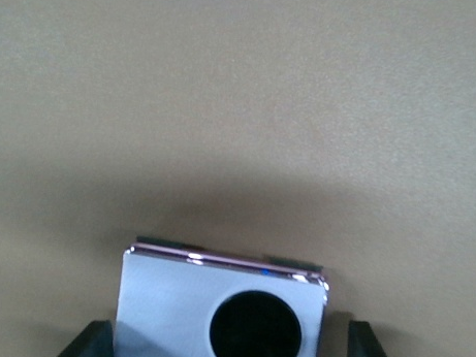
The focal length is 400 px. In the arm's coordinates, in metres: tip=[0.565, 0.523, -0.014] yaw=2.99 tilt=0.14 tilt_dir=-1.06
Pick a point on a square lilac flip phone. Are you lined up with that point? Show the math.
Square lilac flip phone: pixel (165, 327)
Spot straight below the gripper: (234, 329)
Offset right in the image ≈ -0.021 m
Offset up in the image ≈ 0.009 m
Image right, in the arm's axes = (cos(yaw), sin(yaw)) = (cos(2.99), sin(2.99)) = (-0.989, 0.151)
Image up, in the arm's axes = (-sin(yaw), cos(yaw)) = (-0.151, -0.989)
Move = offset right × image right + offset up × image up = -0.021 × (-0.989, 0.151) + 0.009 × (-0.151, -0.989) = (0.019, -0.012) m
Target = tip + move = (0.565, 0.523) + (0.019, -0.012) = (0.584, 0.511) m
Distance to move = √(0.019² + (-0.012)²) = 0.022 m
Lined up (within 0.02 m)? 0.022 ≥ 0.02, so no
